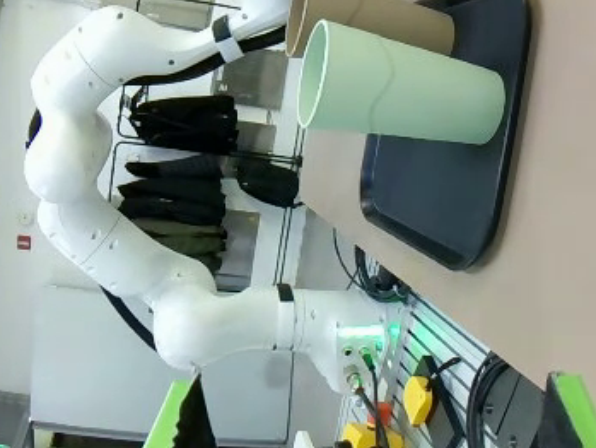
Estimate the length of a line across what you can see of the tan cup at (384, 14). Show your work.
Actual size ≈ 15.9 cm
Edges: (289, 14), (444, 14)
Apparent size = 444 - 289 = 155 px
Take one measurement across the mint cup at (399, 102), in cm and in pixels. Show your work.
Actual size ≈ 7.1 cm
Edges: (393, 134), (411, 47)
Apparent size = √((411 - 393)² + (134 - 47)²) = 89 px
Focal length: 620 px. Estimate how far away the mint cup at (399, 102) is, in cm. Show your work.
Distance = focal length · actual size / apparent size = 620 · 7.1 / 89 = 49.5 cm
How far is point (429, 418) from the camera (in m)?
0.848
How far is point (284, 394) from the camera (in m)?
4.690
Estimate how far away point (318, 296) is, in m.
1.042
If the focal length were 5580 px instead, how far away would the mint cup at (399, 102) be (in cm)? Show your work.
Distance = focal length · actual size / apparent size = 5580 · 7.1 / 89 = 445.1 cm
